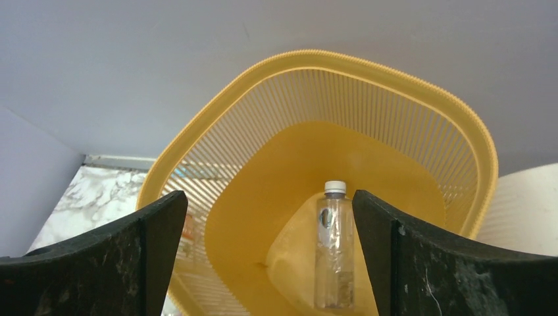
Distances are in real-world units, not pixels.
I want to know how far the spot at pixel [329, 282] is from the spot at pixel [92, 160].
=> About 704 millimeters.
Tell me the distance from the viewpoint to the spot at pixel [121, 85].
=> About 448 millimeters.
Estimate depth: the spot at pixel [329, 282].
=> About 360 millimeters.
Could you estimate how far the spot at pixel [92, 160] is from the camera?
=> About 753 millimeters.
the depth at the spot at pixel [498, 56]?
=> About 264 millimeters.
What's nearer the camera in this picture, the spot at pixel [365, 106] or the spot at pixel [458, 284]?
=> The spot at pixel [458, 284].
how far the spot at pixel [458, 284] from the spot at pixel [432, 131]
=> About 217 millimeters.
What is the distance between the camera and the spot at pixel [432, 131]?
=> About 249 millimeters.
